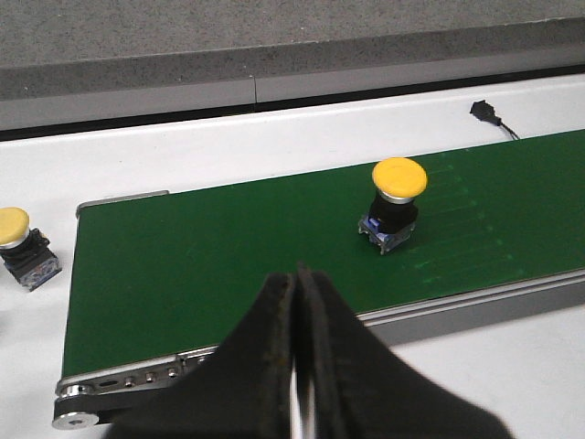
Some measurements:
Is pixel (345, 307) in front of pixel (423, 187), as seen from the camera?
Yes.
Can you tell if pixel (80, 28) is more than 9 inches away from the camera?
Yes.
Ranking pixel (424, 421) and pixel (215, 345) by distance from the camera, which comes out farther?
pixel (215, 345)
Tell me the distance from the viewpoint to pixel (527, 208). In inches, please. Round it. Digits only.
15
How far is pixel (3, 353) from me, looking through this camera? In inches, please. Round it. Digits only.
15
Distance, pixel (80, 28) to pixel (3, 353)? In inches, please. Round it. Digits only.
14
